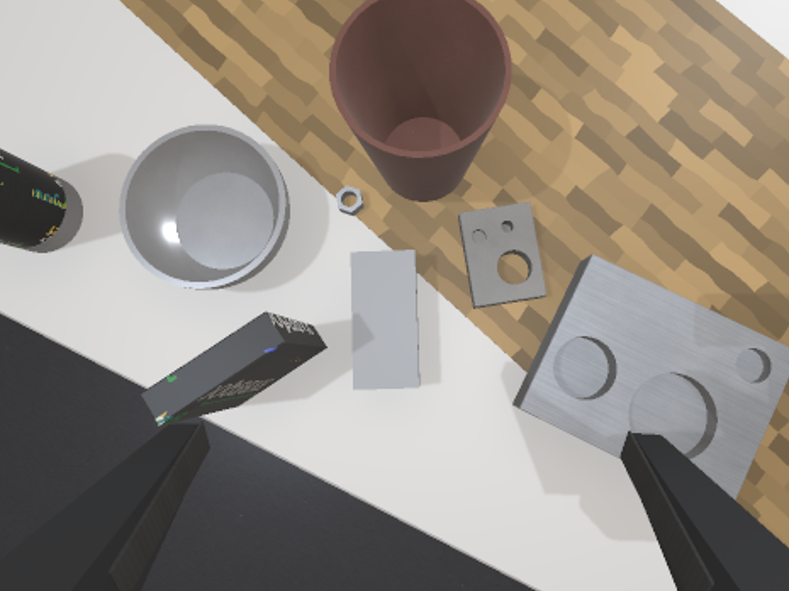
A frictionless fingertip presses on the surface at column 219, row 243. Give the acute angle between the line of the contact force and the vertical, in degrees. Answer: 0
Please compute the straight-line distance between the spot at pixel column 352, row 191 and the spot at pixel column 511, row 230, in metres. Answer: 0.107
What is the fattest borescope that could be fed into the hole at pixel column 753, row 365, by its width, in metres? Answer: 0.021
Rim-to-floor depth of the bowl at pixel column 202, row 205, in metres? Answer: 0.031
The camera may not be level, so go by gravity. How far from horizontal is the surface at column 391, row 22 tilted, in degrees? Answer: 82
